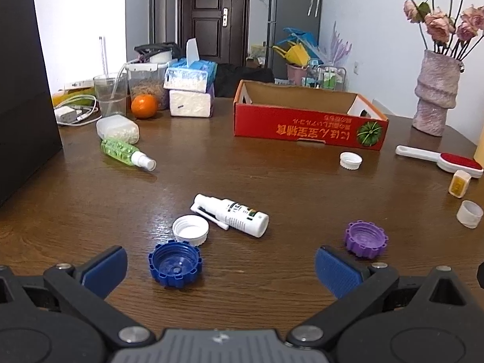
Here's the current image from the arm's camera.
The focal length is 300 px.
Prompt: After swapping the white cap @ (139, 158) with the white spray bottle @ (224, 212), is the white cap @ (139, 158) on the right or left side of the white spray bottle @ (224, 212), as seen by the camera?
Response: Right.

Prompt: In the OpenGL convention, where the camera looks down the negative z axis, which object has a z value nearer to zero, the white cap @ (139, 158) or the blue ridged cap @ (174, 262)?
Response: The blue ridged cap.

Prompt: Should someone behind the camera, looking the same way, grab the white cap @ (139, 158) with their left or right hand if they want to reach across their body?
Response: Right.

